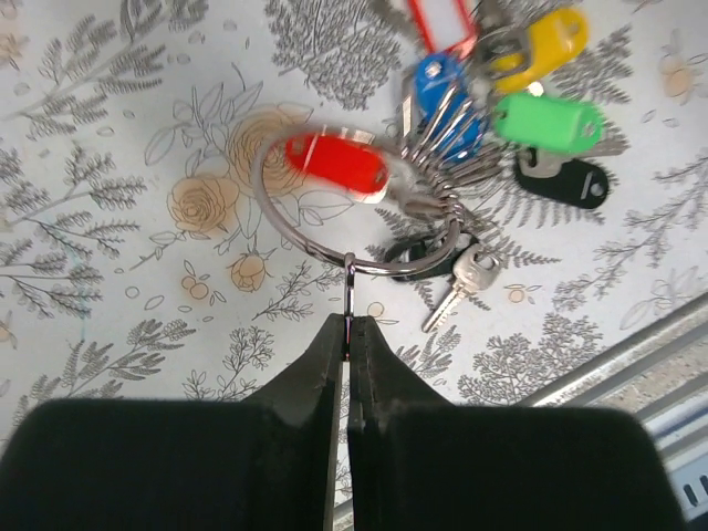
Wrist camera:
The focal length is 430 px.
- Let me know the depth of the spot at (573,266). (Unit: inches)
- Approximately 8.7 inches.
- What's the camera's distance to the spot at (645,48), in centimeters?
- I'd estimate 19.6 centimeters.
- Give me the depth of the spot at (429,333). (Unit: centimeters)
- 22.4 centimeters or so.
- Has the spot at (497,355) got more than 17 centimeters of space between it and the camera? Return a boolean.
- true
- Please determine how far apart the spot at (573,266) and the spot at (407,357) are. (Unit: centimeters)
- Around 9.8 centimeters, point to point.
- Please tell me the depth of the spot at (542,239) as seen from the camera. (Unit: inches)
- 8.5 inches.
